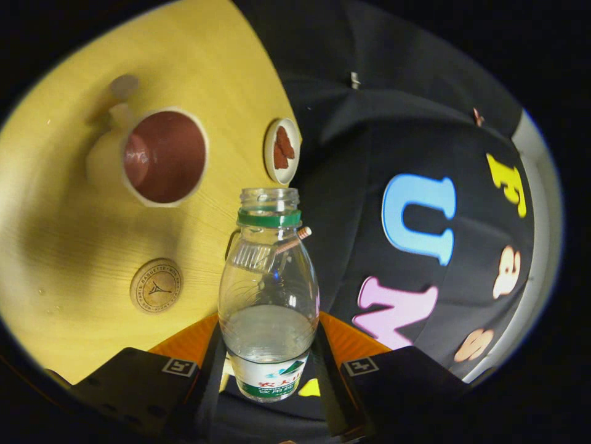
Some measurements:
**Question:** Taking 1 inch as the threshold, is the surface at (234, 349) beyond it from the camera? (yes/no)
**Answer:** yes

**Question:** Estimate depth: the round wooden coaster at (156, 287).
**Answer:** 8.3 inches.

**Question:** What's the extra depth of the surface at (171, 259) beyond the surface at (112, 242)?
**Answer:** Close to 3.5 inches.

